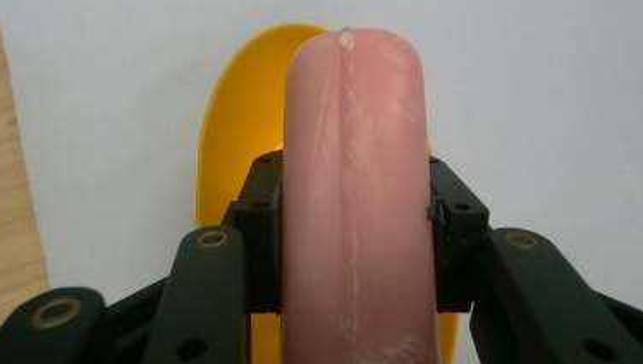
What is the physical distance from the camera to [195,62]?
0.182m

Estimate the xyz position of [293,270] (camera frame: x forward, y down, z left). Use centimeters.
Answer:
(7.1, 1.7, 0.5)

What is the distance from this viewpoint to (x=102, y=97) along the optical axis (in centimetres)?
17.3

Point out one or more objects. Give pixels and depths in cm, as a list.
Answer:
- glossy yellow oval plastic dish (241, 139): 13.0 cm

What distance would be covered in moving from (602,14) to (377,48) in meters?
0.204

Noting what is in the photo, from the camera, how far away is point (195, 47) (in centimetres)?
18.4

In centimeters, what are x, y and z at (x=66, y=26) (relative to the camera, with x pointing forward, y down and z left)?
(18.2, -7.6, 12.4)

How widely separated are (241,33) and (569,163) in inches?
6.73

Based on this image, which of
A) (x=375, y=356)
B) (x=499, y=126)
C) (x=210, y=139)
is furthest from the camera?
(x=499, y=126)

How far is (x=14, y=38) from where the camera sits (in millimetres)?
180

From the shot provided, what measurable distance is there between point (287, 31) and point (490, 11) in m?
0.128

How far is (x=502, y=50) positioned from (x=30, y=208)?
0.779 ft

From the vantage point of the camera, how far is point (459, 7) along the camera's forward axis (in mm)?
198

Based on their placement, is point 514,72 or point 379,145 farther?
point 514,72

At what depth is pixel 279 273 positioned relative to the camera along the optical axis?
0.079 m

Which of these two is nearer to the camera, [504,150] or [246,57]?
[246,57]

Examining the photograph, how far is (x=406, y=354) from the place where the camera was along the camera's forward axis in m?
0.062

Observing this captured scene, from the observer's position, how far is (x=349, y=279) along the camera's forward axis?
2.52 inches
